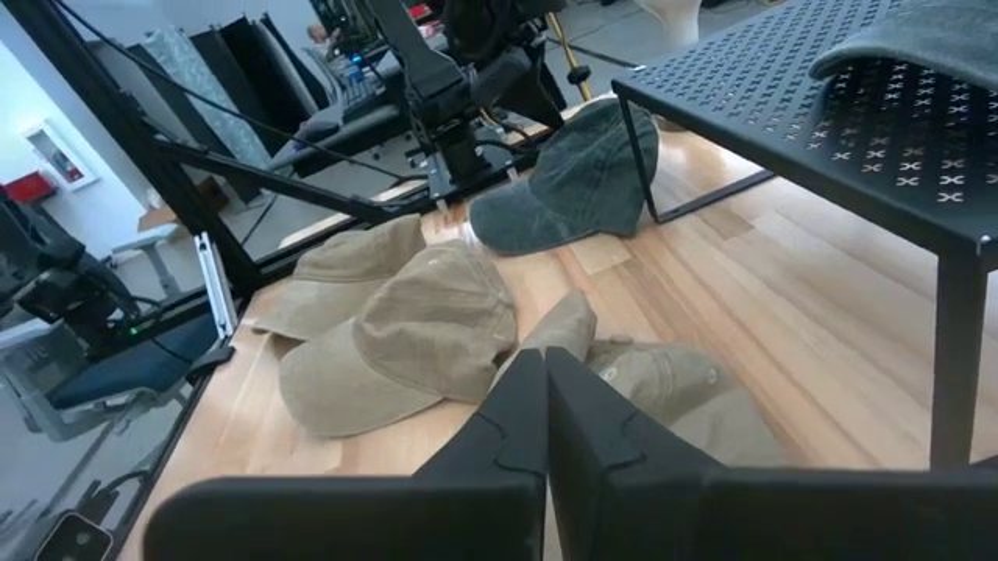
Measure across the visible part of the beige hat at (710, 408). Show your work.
Physical span ≈ 12.7 cm
Endpoints: (612, 340), (785, 460)
Span in pixels = √((785 − 612)² + (460 − 340)²) = 211 px
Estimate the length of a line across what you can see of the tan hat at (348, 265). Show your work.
Physical span ≈ 17.8 cm
Endpoints: (277, 334), (398, 218)
Span in pixels = √((398 − 277)² + (334 − 218)²) = 168 px
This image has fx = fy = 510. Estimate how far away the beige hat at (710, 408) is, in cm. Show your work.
Distance from the camera = focal length × physical span ÷ span in pixels = 510 × 12.7 ÷ 211 = 30.7 cm
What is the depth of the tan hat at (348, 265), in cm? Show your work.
Distance from the camera = focal length × physical span ÷ span in pixels = 510 × 17.8 ÷ 168 = 54.0 cm
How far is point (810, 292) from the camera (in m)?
0.336
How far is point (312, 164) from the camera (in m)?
1.116
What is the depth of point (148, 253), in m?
1.810
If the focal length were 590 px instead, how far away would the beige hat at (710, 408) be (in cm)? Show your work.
Distance from the camera = focal length × physical span ÷ span in pixels = 590 × 12.7 ÷ 211 = 35.5 cm
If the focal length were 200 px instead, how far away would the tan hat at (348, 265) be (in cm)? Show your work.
Distance from the camera = focal length × physical span ÷ span in pixels = 200 × 17.8 ÷ 168 = 21.2 cm
